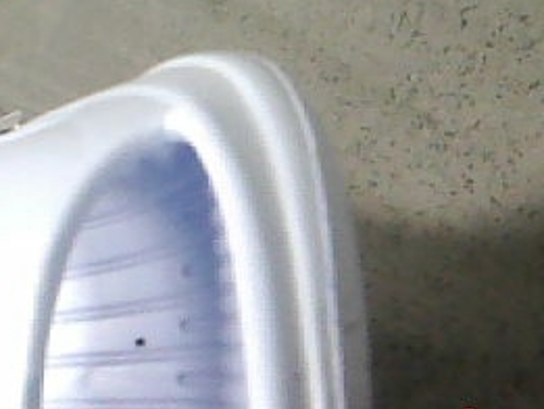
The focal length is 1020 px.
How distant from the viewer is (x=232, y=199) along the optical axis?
10.3 centimetres

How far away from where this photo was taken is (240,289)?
0.098m

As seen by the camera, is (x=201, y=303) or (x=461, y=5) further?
(x=461, y=5)

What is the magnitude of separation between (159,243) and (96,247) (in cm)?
1.2

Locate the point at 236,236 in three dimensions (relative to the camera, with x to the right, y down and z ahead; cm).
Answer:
(-0.3, 0.3, 10.0)

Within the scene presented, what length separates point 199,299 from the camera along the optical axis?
5.91 inches

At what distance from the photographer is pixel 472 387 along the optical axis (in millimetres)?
288

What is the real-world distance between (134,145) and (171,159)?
0.42 inches

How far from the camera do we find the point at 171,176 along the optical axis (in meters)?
0.141

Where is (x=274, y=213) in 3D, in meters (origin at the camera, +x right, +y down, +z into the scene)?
(0.000, 0.001, 0.102)

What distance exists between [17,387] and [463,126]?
253mm

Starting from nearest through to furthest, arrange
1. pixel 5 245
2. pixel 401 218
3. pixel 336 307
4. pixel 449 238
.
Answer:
1. pixel 336 307
2. pixel 5 245
3. pixel 449 238
4. pixel 401 218

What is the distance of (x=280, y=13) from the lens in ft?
1.686

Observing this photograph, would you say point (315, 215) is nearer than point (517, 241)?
Yes

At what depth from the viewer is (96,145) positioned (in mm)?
124

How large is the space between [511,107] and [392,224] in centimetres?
5.9

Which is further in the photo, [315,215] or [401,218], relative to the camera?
[401,218]

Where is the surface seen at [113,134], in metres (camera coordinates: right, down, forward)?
(-0.019, -0.008, 0.124)

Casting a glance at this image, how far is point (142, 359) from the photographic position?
0.513 feet

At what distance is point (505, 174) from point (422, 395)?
7.3cm

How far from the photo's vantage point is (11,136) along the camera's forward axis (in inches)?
5.50

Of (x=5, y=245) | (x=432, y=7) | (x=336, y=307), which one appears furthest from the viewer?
(x=432, y=7)

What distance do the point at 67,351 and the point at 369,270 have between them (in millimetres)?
203
